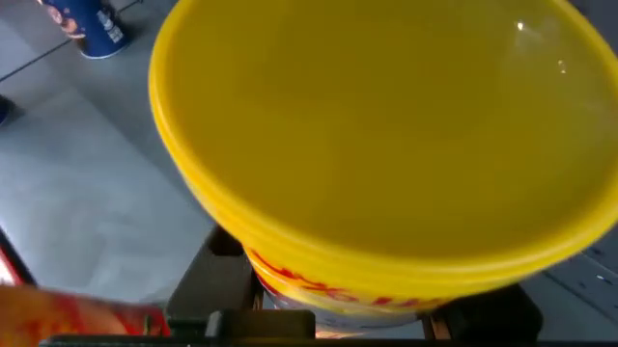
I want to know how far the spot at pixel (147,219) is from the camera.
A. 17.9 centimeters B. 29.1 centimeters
B.

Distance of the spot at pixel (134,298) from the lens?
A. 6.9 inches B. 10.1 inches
B.

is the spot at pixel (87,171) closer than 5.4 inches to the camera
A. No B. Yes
A.

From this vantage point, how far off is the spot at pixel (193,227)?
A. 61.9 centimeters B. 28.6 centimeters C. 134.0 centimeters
B.

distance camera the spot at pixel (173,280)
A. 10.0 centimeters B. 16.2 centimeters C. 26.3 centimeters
C.

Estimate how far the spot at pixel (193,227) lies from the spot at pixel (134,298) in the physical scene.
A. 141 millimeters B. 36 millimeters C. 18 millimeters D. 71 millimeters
D.

